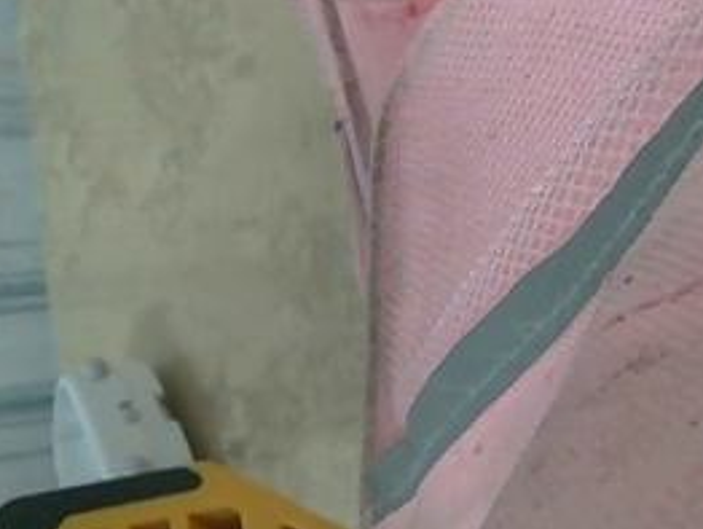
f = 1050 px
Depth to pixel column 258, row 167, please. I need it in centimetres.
Depth: 42.8 centimetres.
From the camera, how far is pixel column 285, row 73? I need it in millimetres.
Its depth is about 403 millimetres.
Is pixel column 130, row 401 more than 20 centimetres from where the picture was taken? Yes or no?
yes
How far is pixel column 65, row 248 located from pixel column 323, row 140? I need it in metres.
Around 0.289 metres, point to point.
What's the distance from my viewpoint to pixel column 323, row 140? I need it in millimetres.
The depth is 386 millimetres.
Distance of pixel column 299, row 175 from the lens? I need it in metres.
Roughly 0.403 metres.
